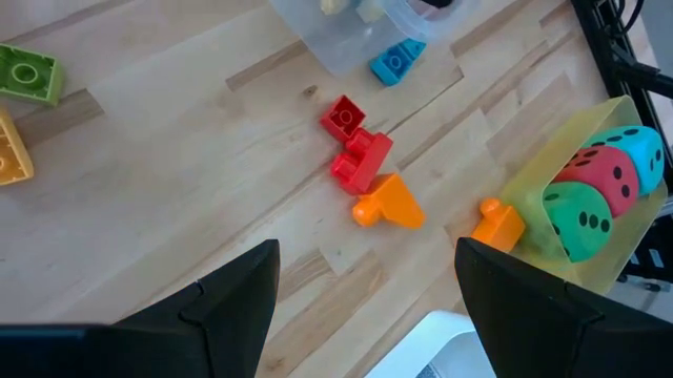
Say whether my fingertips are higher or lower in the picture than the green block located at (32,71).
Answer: Lower.
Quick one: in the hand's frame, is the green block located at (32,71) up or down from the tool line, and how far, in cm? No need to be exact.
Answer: Up: 5 cm.
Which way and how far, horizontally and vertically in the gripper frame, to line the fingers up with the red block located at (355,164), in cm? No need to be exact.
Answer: Right: 1 cm; down: 3 cm.
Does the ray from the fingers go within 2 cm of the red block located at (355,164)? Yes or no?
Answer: No.
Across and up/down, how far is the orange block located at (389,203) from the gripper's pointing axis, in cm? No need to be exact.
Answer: Right: 4 cm; down: 7 cm.
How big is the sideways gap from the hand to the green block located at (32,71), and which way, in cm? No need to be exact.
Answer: Left: 23 cm.
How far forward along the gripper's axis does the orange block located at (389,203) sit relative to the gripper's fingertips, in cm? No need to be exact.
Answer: About 22 cm.
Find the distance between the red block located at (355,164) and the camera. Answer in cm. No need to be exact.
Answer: About 33 cm.
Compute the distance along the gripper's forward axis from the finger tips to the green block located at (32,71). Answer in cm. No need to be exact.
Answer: About 15 cm.
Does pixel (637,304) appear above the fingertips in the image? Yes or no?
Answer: No.
